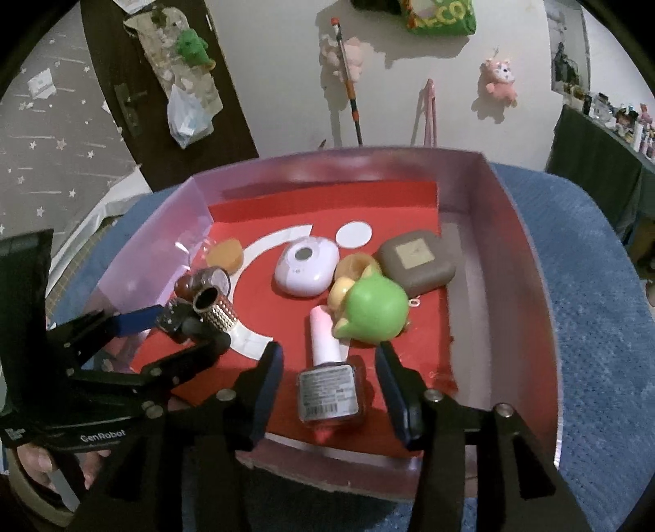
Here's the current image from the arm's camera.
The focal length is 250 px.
Is it point (279, 491) or point (219, 136) that's closer to the camera?
point (279, 491)

Is it point (313, 86) or point (401, 259) that's closer to the camera?
point (401, 259)

Is it point (294, 142) or point (242, 383) that's closer to the camera?
point (242, 383)

How far into the scene is point (385, 457), counting from the camera (centimetres)? Round it. Leave out the unit.
11

Could you tell me how far apart point (294, 142) and point (219, 136) really are (centimetres)? Round it. Leave out the unit.
46

